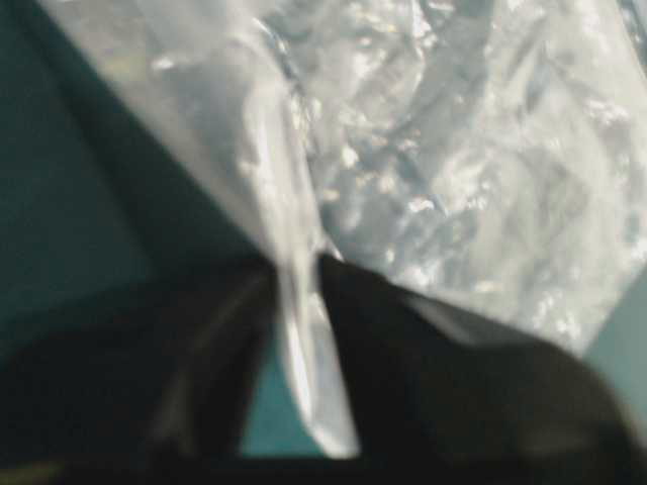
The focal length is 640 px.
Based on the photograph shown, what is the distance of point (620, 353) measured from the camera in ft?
0.828

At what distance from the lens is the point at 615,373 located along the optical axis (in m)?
0.252
